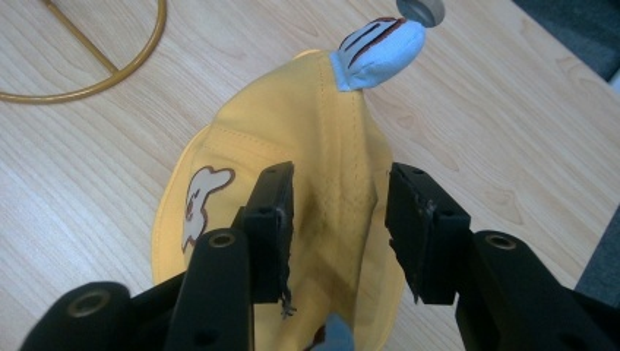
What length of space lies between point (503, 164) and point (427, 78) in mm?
99

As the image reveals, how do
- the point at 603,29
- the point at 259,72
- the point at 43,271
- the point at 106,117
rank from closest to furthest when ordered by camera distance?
the point at 43,271
the point at 106,117
the point at 259,72
the point at 603,29

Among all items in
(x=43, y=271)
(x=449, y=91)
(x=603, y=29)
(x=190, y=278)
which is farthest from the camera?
(x=603, y=29)

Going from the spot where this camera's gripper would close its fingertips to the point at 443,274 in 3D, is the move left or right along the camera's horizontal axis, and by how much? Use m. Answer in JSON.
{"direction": "right", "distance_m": 0.024}

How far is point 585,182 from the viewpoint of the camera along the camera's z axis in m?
0.282

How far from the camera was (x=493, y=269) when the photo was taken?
6.0 cm

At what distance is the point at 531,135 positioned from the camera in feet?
0.931

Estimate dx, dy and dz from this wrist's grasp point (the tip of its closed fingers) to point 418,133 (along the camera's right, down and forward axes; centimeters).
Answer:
(8.2, -4.1, 15.2)

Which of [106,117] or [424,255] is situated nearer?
[424,255]

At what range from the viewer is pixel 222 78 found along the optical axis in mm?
247

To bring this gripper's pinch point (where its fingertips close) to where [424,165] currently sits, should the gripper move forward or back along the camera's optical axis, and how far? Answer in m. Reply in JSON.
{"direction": "forward", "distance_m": 0.145}

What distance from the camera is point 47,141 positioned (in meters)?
0.213

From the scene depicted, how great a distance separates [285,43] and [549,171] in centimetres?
25.4

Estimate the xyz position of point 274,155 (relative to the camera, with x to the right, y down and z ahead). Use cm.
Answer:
(-1.4, -0.8, 12.6)

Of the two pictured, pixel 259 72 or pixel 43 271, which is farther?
pixel 259 72

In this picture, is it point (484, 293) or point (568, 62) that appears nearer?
point (484, 293)

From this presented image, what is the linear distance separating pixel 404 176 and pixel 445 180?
0.182 meters

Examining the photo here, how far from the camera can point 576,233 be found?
267 mm

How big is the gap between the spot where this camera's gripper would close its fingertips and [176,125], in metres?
0.165

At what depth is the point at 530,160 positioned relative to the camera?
0.907 feet

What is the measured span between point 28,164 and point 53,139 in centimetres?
2.1

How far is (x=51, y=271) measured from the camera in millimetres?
194

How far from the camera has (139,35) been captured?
0.243m

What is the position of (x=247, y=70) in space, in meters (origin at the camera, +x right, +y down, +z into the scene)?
(-0.049, -0.083, 0.252)

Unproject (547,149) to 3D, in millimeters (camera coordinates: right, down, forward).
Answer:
(213, -23, 283)

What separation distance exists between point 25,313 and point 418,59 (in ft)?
1.107

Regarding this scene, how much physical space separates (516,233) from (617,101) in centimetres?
19.0
